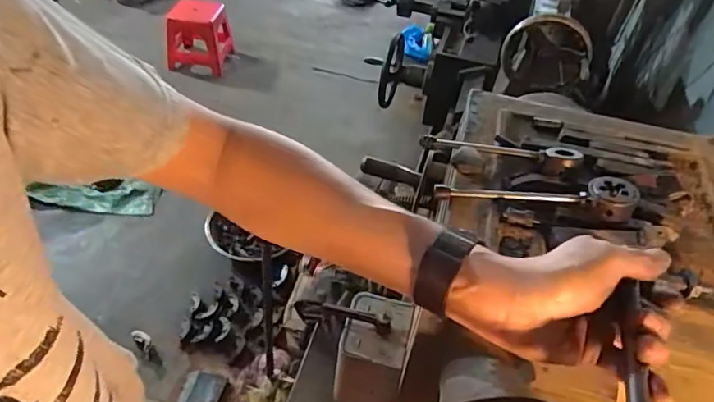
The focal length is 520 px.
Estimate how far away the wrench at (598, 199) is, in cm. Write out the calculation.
Edges: (437, 185), (634, 211)
Physical size parallel to the image plane ≈ 19.9 cm
Size in the image = √((634 - 437)² + (211 - 185)²) = 199 px
Distance from the camera = focal length × physical size / size in the image = 520 × 19.9 / 199 = 52.0 cm
